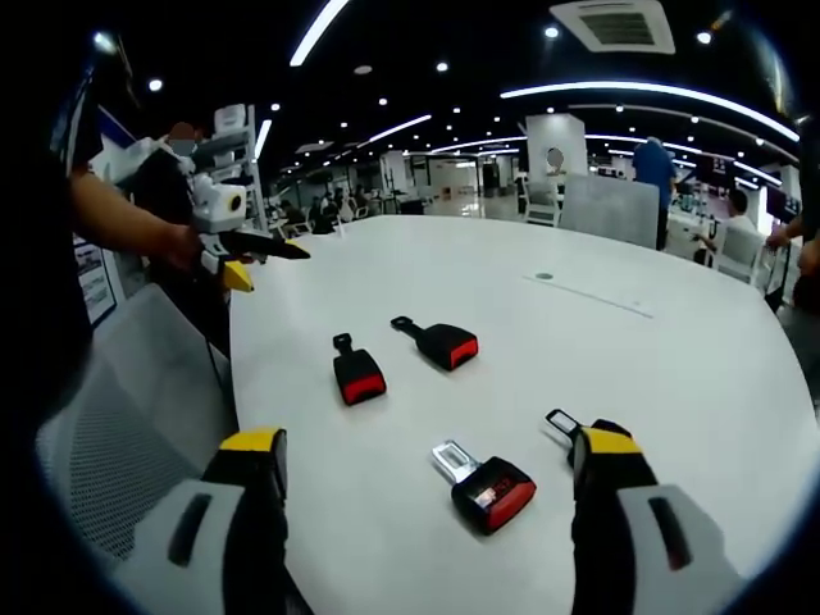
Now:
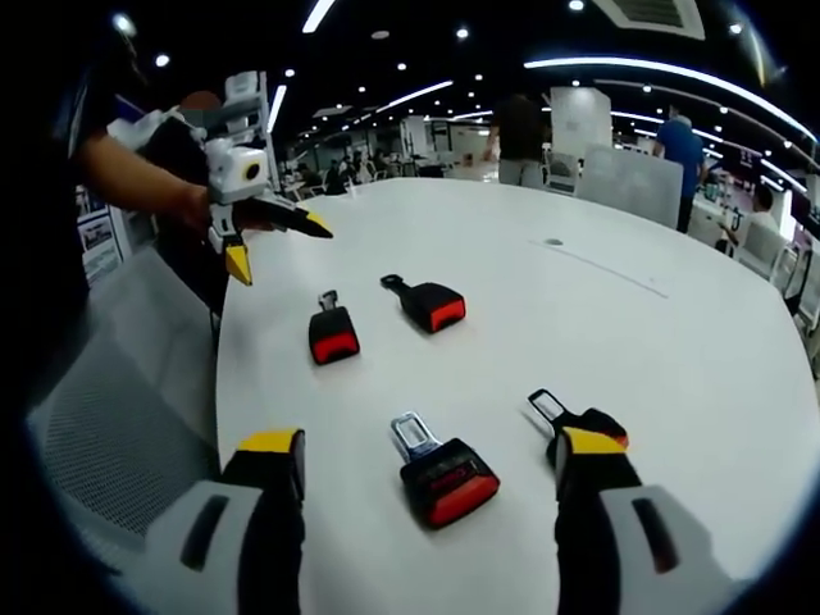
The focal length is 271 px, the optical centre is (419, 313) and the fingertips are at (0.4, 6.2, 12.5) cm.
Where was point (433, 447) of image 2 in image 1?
[476, 466]
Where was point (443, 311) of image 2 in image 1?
[460, 350]
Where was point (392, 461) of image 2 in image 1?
[437, 483]
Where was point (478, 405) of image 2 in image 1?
[503, 429]
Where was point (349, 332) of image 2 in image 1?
[377, 374]
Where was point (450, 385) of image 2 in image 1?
[475, 414]
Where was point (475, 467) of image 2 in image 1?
[516, 477]
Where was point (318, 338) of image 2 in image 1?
[347, 381]
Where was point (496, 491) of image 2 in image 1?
[533, 494]
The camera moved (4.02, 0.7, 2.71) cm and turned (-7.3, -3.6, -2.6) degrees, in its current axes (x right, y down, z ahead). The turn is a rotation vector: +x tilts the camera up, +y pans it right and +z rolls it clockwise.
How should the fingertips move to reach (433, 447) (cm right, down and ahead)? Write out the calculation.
In image 1: (476, 466)
Lens distortion: too large to triangulate
Depth ≈ 16.9 cm
Right of the camera ≈ 1.0 cm
Down from the camera ≈ 9.2 cm
From the fingertips = (right, down, depth) - fingertips = (1.0, 9.2, 16.9) - (0.4, 6.2, 12.5) = (0.6, 3.0, 4.4) cm
Would closing now pinch that exact spot? no
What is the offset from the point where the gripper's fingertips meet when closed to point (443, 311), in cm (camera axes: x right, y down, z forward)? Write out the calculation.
In image 1: (460, 350)
Lens distortion: small
Corrected for the turn = (460, 350) rotated by (7.3, 3.6, 2.6) degrees = (476, 318)
Disparity in x = 476 - 443 = 33 px
Pixels from centre = 476 - 419 = 57 px
Depth = (focal length * move right - pixels from centre * move ahead) / disparity = (271 * 4.02 - 57 * 2.71) / 33 = (1089.42 - 154.47) / 33 = 934.95 / 33 = 28.3 cm
Right of the camera = (x - centre x) * depth / focal length = (443 - 419) * 28.3 / 271 = 2.5 cm
Down from the camera = (y - centre y) * depth / focal length = (311 - 313) * 28.3 / 271 = -0.2 cm
From the fingertips = (right, down, depth) - fingertips = (2.5, -0.2, 28.3) - (0.4, 6.2, 12.5) = (2.1, -6.4, 15.8) cm
Would closing now pinch that exact spot? no
